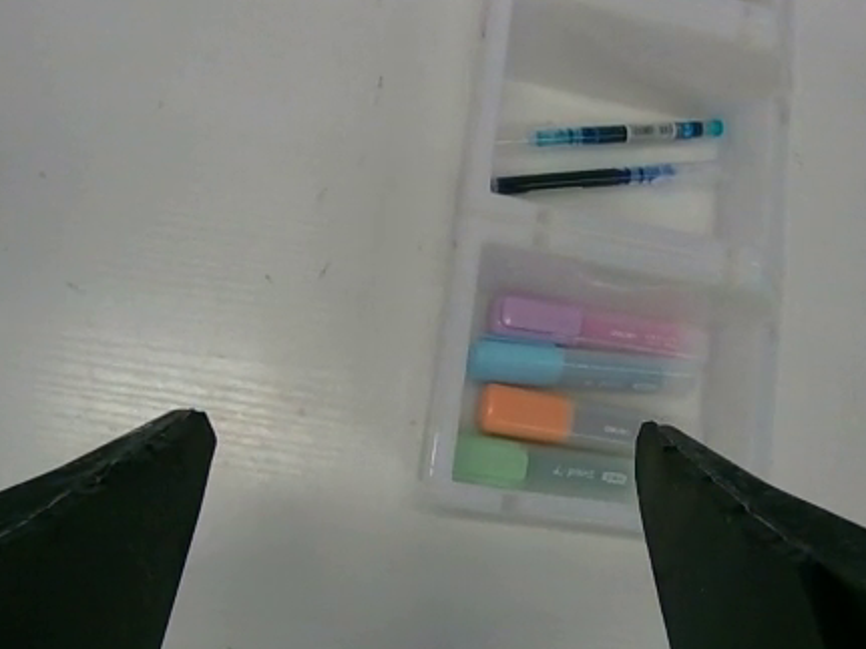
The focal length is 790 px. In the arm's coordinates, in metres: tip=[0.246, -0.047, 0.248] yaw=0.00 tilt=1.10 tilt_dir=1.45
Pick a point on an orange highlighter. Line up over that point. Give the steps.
Orange highlighter: at (523, 414)
Where the gripper would land: (330, 479)
Error right in the picture ≈ 0.088 m
Error up in the picture ≈ 0.031 m
Picture right, in the arm's axes = (cos(yaw), sin(yaw)) = (cos(0.00), sin(0.00)) = (1.000, 0.000)
Picture up, in the arm's axes = (-sin(yaw), cos(yaw)) = (0.000, 1.000)
Move = error right × picture right + error up × picture up = 0.088 × (1.000, 0.000) + 0.031 × (0.000, 1.000) = (0.088, 0.031) m
Target = tip + move = (0.246, -0.047) + (0.088, 0.031) = (0.334, -0.016) m
Length of the move = √(0.088² + 0.031²) = 0.093 m
Lined up already (within 0.02 m)? 0.093 ≥ 0.02, so no
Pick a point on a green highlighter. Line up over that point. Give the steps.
Green highlighter: at (487, 461)
Where the gripper would land: (330, 479)
Error right in the picture ≈ 0.071 m
Error up in the picture ≈ 0.009 m
Picture right, in the arm's axes = (cos(yaw), sin(yaw)) = (cos(0.00), sin(0.00)) = (1.000, 0.000)
Picture up, in the arm's axes = (-sin(yaw), cos(yaw)) = (0.000, 1.000)
Move = error right × picture right + error up × picture up = 0.071 × (1.000, 0.000) + 0.009 × (0.000, 1.000) = (0.071, 0.009) m
Target = tip + move = (0.246, -0.047) + (0.071, 0.009) = (0.317, -0.038) m
Length of the move = √(0.071² + 0.009²) = 0.072 m
Lined up already (within 0.02 m)? 0.072 ≥ 0.02, so no
